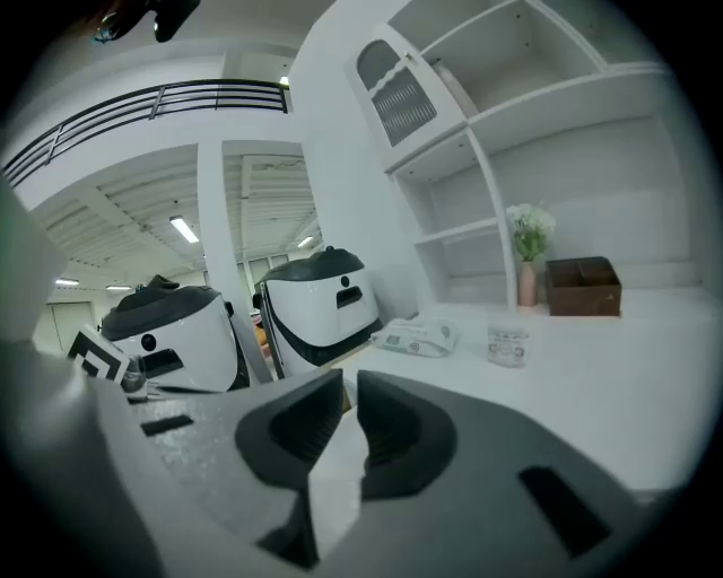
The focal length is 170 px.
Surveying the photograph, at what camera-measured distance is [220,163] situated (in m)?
0.969

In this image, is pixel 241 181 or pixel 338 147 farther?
pixel 241 181

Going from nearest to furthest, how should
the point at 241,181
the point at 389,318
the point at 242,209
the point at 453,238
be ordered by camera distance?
the point at 453,238 → the point at 389,318 → the point at 241,181 → the point at 242,209

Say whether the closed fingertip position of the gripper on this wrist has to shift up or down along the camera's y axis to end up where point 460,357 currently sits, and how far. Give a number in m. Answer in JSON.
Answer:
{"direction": "down", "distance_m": 0.081}

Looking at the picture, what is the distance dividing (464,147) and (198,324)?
0.987 m

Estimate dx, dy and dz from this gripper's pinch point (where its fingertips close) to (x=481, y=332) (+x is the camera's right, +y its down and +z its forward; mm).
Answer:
(302, 50, 234)

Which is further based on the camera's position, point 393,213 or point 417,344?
point 393,213

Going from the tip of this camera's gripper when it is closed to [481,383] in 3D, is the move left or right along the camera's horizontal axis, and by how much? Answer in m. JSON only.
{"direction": "right", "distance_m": 0.202}

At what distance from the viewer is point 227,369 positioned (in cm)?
49.5

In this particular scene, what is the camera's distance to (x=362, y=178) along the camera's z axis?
0.926 meters

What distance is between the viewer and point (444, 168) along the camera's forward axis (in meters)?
0.484

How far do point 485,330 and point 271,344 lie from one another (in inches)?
40.08

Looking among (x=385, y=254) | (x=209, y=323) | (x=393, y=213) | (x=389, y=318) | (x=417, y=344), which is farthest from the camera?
(x=389, y=318)

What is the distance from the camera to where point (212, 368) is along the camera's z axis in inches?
17.58

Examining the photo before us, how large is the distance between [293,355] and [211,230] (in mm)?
1064

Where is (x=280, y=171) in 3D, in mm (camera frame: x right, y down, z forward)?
(-1013, -1592, 1930)

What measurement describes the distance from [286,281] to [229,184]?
6.913 ft

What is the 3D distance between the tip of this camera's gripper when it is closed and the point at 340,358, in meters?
0.496

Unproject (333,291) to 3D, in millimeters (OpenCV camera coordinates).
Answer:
(-96, 14, 737)

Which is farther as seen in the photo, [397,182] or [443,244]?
[443,244]

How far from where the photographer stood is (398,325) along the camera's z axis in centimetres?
41.4

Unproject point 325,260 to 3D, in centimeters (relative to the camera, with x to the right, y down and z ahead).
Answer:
(-13.3, -12.7, 74.5)

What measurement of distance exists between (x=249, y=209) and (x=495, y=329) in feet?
11.387

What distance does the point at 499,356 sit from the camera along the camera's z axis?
221 mm

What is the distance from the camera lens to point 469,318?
1.379 ft

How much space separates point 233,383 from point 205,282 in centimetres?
417.9

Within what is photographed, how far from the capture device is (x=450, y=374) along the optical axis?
0.256 m
